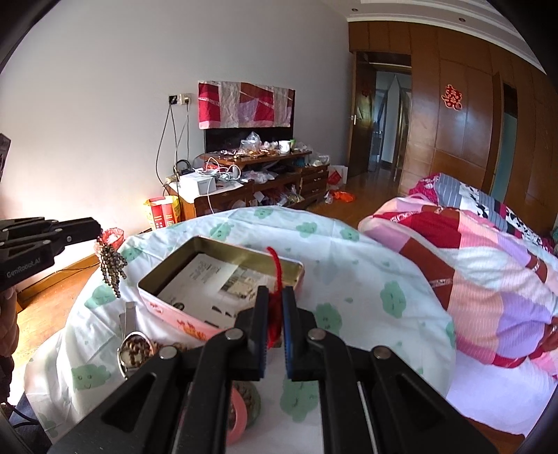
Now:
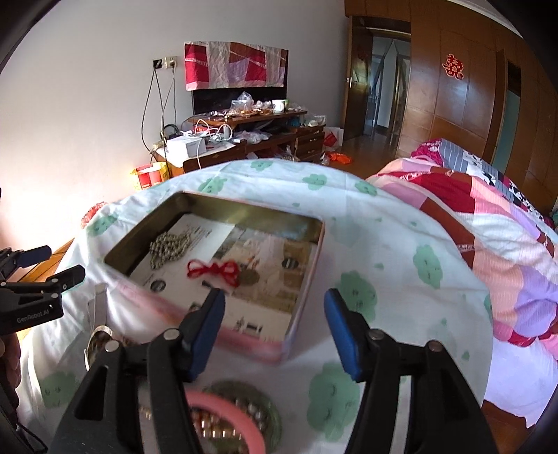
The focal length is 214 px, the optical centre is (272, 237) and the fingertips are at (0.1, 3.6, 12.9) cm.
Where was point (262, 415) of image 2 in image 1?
[248, 395]
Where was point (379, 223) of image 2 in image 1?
[355, 265]
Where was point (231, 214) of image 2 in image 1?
[236, 257]
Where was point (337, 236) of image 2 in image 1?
[318, 276]
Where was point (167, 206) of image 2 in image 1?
[186, 247]
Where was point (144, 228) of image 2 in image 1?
[168, 263]
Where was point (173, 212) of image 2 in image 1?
[190, 251]
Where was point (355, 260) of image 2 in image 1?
[329, 294]
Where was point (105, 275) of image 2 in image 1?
[134, 295]
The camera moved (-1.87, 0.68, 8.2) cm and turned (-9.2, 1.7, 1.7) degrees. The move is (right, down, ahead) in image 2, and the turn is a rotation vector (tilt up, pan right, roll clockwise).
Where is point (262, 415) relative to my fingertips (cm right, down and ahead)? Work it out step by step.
Match in image 1: (248, 395)
Lens distortion: significant, but it mostly cancels in the depth
Without the rotation = (248, 395) rotated by (9.2, -1.7, -1.7) degrees = (248, 348)
Parallax in y = 348 - 415 = -67 px
Pixels from centre = 348 - 237 = 111 px
Depth = (focal length * move down - pixels from centre * move ahead) / parallax = (214 * 0.68 - 111 * 8.2) / (-67) = (145.52 - 910.2) / (-67) = -764.68 / (-67) = 11.4 cm
Right of the camera ≈ -0.7 cm
Down from the camera ≈ 12.6 cm
Offset = (right, down, depth) - fingertips = (-0.7, 12.6, 11.4) - (0.1, 3.6, 12.9) = (-0.8, 9.0, -1.5) cm
Between the fingers? no
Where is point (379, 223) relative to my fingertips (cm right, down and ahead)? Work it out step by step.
Match in image 1: (355, 265)
Lens distortion: too large to triangulate
Depth ≈ 28.7 cm
Right of the camera ≈ 15.8 cm
Down from the camera ≈ -2.1 cm
Offset = (right, down, depth) - fingertips = (15.8, -2.1, 28.7) - (0.1, 3.6, 12.9) = (15.7, -5.7, 15.8) cm
Between the fingers? no
